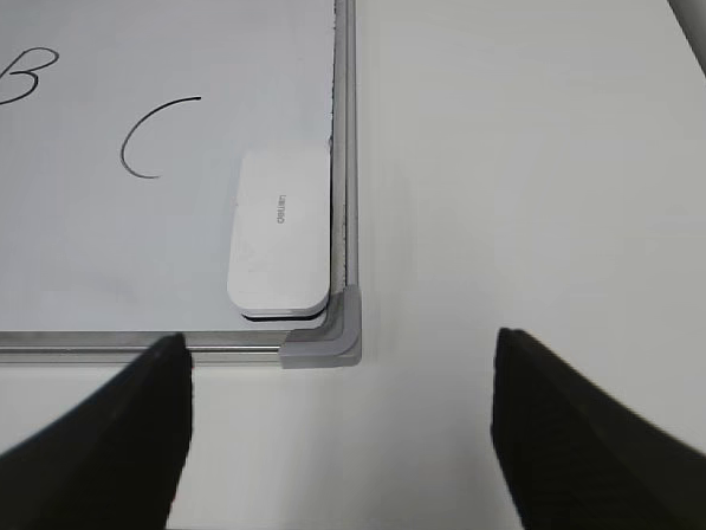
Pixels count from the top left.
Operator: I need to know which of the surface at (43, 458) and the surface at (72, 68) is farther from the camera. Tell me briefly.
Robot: It would be the surface at (72, 68).
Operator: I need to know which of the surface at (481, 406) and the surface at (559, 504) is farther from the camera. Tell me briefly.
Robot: It would be the surface at (481, 406).
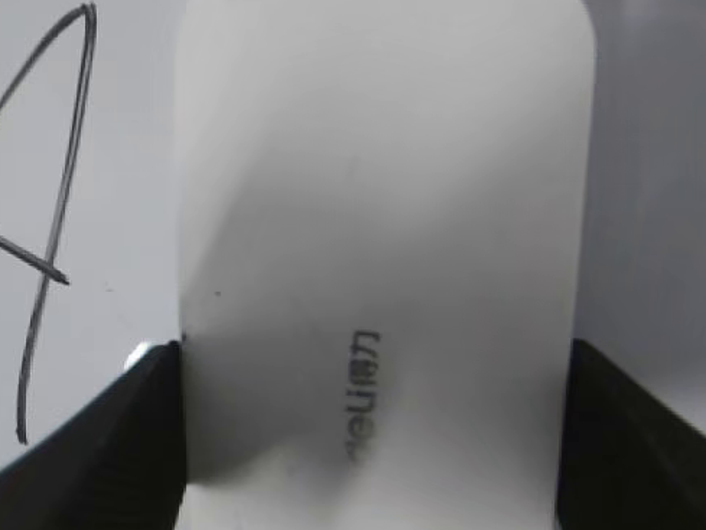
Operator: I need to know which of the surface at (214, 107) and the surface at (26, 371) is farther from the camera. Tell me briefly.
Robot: It would be the surface at (26, 371).
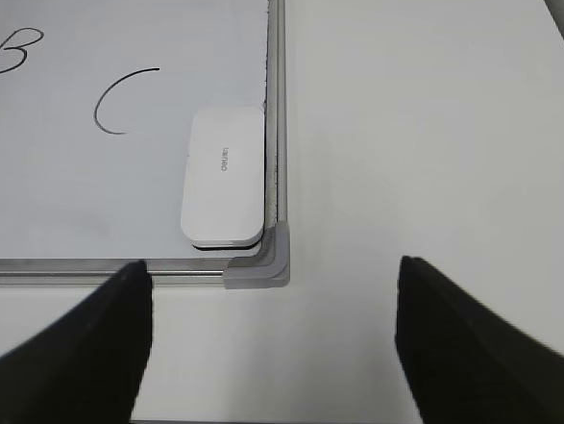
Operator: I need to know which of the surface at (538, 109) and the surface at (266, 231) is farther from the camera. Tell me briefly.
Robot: It would be the surface at (538, 109).
